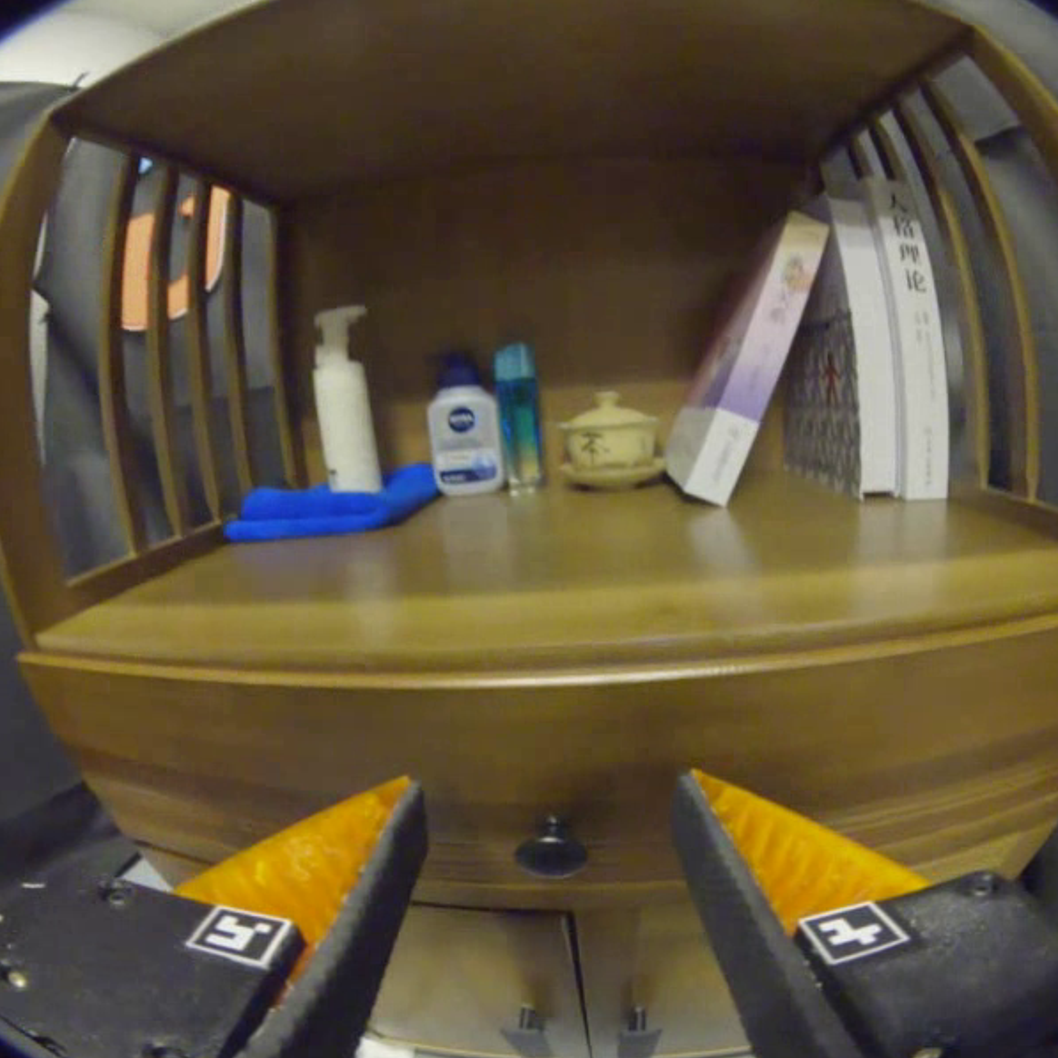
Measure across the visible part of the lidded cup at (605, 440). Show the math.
Physical size: about 7.8 cm
Endpoints: (562, 440), (661, 440)
Apparent size = 661 - 562 = 99 px
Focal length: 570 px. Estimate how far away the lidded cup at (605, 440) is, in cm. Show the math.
Distance = focal length * physical size / apparent size = 570 * 7.8 / 99 = 44.9 cm
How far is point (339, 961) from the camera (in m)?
0.064
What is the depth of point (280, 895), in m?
0.082
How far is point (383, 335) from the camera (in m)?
0.486
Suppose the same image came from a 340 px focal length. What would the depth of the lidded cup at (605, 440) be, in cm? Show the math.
Distance = focal length * physical size / apparent size = 340 * 7.8 / 99 = 26.8 cm
